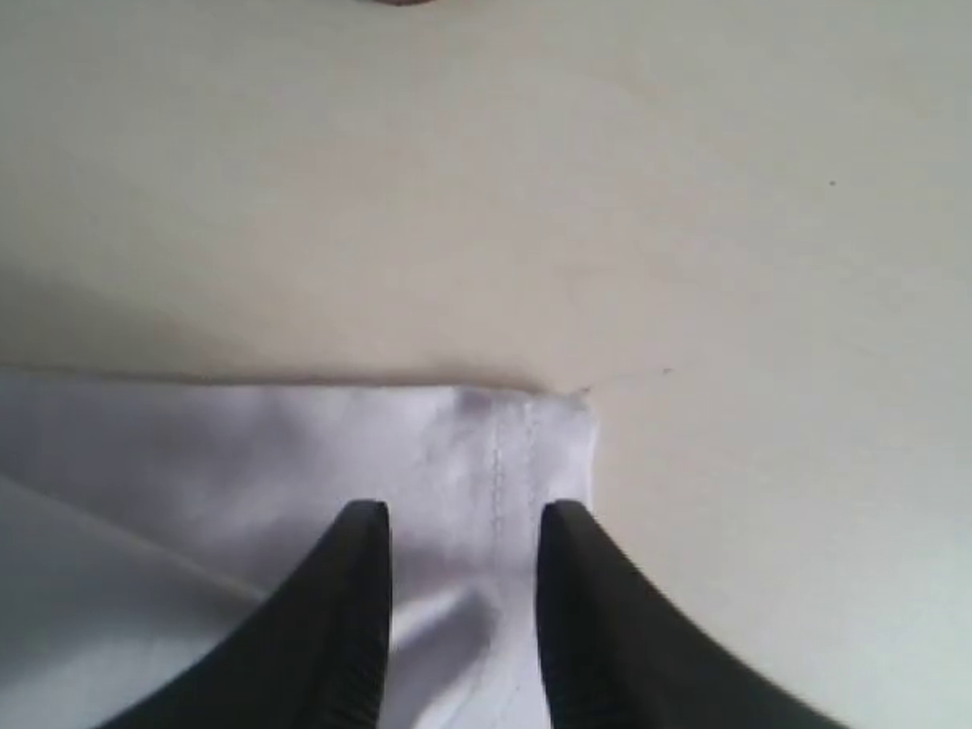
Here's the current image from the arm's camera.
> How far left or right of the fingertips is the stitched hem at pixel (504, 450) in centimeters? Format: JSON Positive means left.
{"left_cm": -0.9}
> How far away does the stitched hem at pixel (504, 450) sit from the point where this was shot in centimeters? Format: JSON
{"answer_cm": 15.4}
